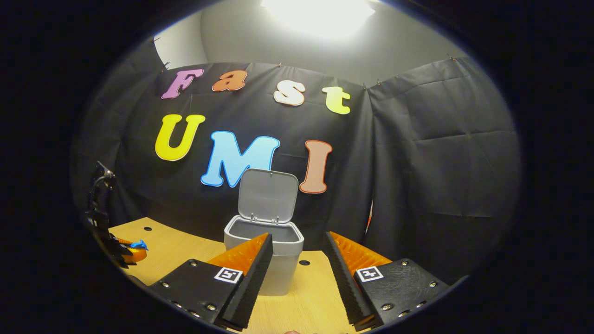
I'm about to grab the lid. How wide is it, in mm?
195 mm.
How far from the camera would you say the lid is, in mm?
474 mm.
